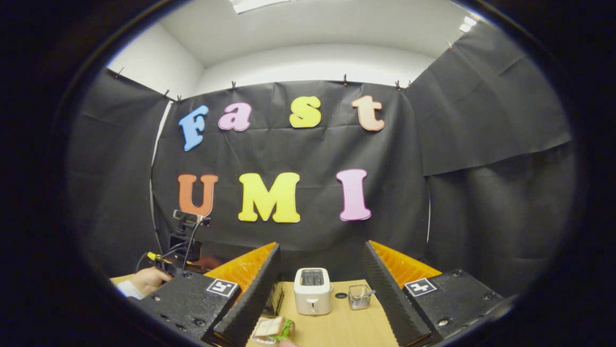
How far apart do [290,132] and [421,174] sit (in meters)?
0.804

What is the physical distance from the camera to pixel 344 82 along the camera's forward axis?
3.412 ft

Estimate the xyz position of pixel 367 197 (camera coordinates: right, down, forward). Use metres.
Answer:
(0.310, 0.142, 0.841)

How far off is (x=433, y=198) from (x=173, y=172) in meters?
1.530

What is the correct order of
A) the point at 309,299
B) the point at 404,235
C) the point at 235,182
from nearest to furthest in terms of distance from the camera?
the point at 309,299 → the point at 404,235 → the point at 235,182

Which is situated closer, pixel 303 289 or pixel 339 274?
pixel 303 289

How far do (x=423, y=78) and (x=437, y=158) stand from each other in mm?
565

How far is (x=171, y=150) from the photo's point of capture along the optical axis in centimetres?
83.7

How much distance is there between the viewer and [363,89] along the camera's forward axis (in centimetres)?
100.5

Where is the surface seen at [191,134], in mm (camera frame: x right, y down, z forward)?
(-767, -294, 897)

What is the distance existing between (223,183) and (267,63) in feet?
4.173

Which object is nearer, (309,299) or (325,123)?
(309,299)

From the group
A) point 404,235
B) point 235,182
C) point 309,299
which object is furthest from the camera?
point 235,182

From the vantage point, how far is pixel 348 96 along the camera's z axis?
3.321ft

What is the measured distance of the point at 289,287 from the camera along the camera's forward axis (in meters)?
0.649

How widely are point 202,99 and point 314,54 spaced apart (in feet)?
3.622

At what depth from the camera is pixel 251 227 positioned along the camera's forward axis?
85.8cm

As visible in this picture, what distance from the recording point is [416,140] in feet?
2.773

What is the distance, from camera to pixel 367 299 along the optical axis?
43.4 centimetres

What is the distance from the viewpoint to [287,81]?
1.101 metres

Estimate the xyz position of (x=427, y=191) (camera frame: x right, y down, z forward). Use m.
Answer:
(0.669, 0.113, 0.779)

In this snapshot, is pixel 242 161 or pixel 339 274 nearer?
pixel 339 274

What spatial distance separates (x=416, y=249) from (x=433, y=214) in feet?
0.817
